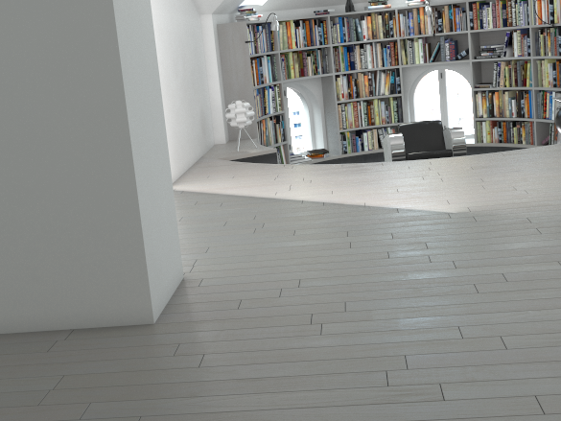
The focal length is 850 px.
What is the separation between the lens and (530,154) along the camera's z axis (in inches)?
277

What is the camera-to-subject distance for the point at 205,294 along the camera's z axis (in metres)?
4.10

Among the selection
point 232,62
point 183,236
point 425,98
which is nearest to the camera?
point 183,236

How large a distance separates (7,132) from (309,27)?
25.9 ft

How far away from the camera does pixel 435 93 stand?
115 feet

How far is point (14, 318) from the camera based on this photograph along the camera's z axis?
3.80m

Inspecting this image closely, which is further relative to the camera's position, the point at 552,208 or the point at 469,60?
the point at 469,60

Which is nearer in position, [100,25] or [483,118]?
[100,25]

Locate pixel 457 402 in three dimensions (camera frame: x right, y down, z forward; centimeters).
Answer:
(56, 61, 273)

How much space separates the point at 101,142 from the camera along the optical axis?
11.8ft

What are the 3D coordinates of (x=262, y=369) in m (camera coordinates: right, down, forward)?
(-0.07, 0.58, 3.13)

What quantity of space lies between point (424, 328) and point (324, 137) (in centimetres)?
848

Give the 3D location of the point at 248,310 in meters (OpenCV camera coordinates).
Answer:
(-0.14, 0.44, 3.82)

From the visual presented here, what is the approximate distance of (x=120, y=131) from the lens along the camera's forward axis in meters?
3.58

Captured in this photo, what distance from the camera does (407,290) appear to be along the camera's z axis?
153 inches

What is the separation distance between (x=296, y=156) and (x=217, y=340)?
7890 mm

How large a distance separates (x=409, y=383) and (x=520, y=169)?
3925mm

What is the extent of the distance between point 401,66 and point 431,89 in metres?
24.1

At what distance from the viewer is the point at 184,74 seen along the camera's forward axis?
8.29 m

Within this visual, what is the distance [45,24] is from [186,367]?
5.03ft

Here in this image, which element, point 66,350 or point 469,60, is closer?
point 66,350

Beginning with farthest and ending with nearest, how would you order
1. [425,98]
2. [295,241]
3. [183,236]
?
[425,98] → [183,236] → [295,241]

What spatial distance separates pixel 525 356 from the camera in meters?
3.03
